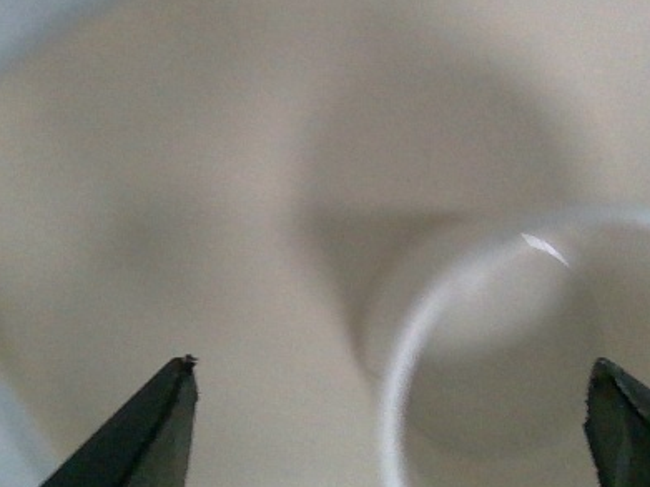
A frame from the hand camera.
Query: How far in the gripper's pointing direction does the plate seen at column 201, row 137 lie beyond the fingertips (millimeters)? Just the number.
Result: 120
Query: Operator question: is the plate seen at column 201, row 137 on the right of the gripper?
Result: nope
